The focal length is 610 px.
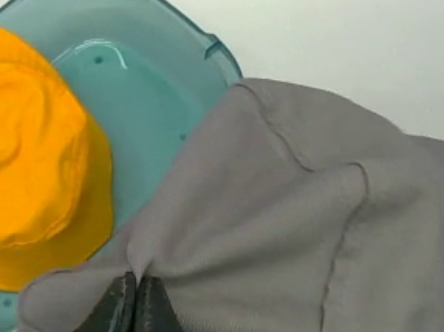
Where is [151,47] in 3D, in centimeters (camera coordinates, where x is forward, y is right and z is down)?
(62.2, -7.3, -11.9)

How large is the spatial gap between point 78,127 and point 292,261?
0.344 m

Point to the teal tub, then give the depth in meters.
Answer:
(138, 24), 0.609 meters

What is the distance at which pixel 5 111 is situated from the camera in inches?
18.71

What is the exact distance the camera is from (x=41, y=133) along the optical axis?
467 millimetres

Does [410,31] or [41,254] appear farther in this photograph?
[410,31]

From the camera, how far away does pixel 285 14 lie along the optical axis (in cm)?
66.9

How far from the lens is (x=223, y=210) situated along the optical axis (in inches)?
6.43

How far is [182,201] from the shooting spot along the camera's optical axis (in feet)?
0.518

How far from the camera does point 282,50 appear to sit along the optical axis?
0.653 metres

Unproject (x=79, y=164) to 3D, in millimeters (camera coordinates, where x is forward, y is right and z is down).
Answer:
(478, -114, -1)

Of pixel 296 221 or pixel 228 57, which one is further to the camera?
pixel 228 57

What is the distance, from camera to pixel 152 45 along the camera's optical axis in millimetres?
618

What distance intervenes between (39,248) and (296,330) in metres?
0.382

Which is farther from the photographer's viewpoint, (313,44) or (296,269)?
(313,44)

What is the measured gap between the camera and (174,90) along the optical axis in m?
0.633

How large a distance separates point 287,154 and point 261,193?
0.053 ft

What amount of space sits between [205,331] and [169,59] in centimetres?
48.9

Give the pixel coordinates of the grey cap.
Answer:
(368, 256)
